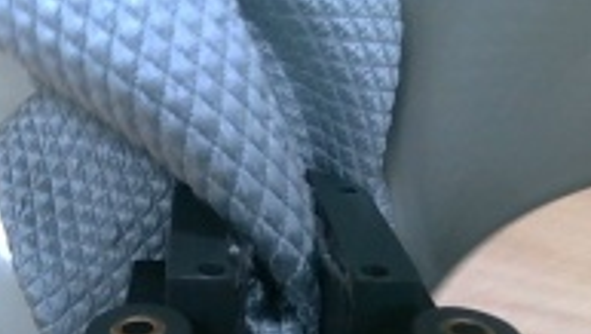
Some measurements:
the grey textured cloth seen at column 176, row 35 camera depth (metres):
0.08
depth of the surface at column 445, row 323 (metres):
0.08
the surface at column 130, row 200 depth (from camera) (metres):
0.10
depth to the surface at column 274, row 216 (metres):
0.09
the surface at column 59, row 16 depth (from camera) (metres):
0.08
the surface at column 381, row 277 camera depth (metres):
0.08
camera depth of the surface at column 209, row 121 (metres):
0.09
